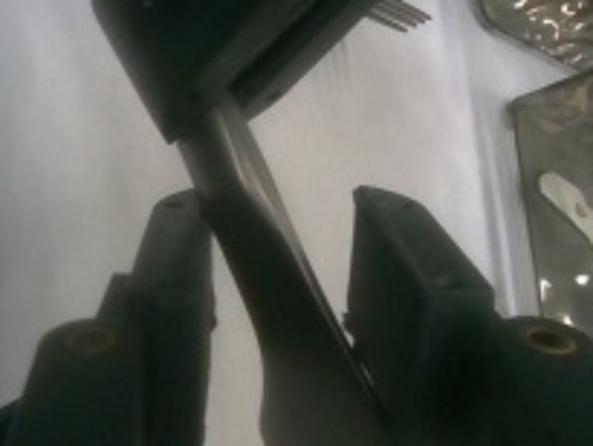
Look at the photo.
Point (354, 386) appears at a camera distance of 8cm.
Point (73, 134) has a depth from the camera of 13cm.
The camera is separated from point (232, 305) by 15cm.
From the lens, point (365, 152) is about 20cm away.
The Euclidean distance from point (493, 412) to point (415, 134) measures 16cm.
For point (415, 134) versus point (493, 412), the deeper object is point (415, 134).
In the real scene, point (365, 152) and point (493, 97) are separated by 9cm, point to point.
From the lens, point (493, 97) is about 26cm away.
